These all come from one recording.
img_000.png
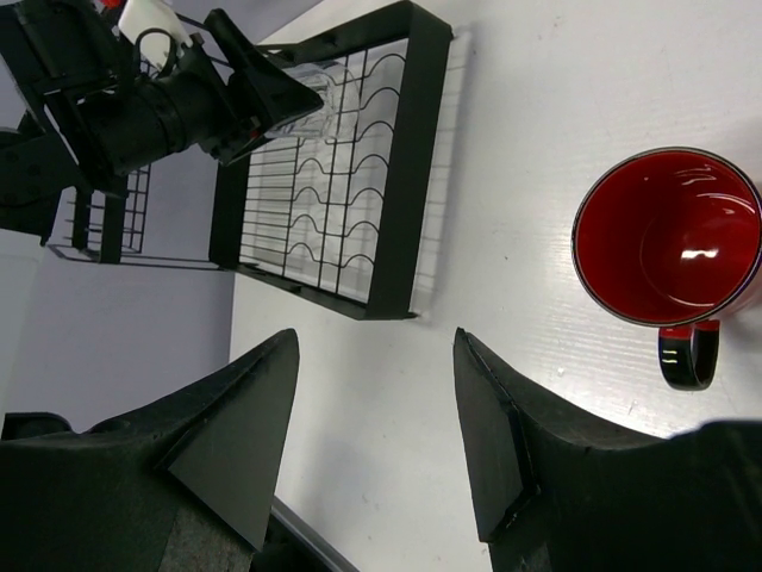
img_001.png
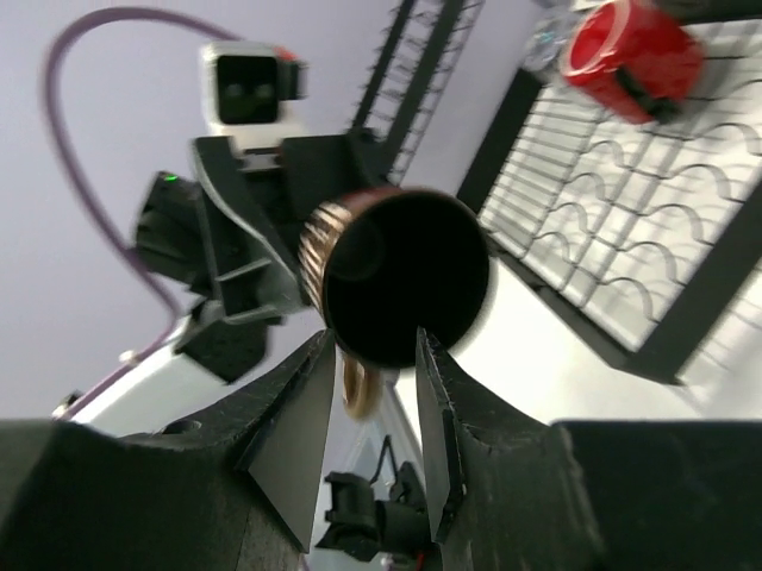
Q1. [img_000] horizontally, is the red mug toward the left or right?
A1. right

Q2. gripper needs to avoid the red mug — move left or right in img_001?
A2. left

